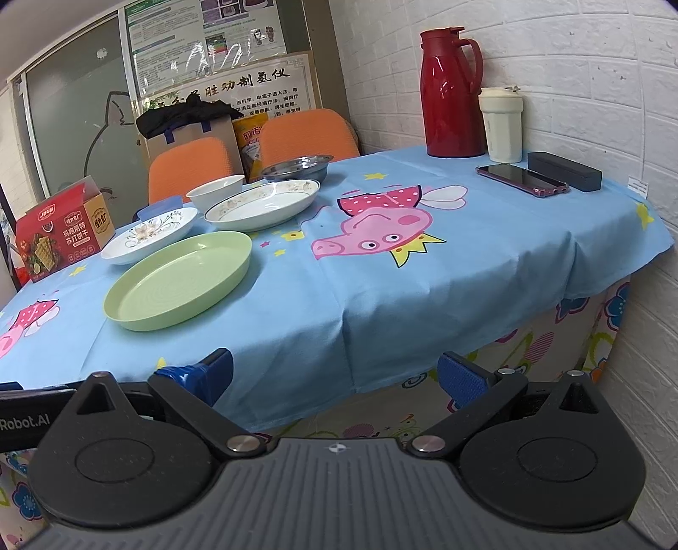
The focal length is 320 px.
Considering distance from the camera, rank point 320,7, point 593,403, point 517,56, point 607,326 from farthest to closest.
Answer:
1. point 320,7
2. point 517,56
3. point 607,326
4. point 593,403

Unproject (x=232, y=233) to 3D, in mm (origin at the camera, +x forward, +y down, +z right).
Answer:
(375, -53, -133)

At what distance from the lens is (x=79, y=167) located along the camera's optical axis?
50.99 inches

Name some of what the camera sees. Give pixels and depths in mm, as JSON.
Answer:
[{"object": "red thermos", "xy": [451, 91], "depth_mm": 563}]

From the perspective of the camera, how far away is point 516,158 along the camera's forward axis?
1.750 ft

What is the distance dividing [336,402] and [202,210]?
45.3cm

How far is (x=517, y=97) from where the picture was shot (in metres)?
0.46

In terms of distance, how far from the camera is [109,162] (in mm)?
1355

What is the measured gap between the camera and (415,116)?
0.94 m

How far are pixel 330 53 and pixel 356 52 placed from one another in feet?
0.95

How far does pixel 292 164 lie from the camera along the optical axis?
0.63 metres

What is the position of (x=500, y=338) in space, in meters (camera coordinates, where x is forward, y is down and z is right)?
(0.279, 0.062, 0.159)

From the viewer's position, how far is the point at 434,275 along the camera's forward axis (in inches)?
10.03

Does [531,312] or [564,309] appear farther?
[564,309]

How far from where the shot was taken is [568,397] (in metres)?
0.07

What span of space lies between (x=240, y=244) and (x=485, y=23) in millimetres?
684

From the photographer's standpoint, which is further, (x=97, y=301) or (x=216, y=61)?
(x=216, y=61)

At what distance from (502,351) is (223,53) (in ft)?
5.67
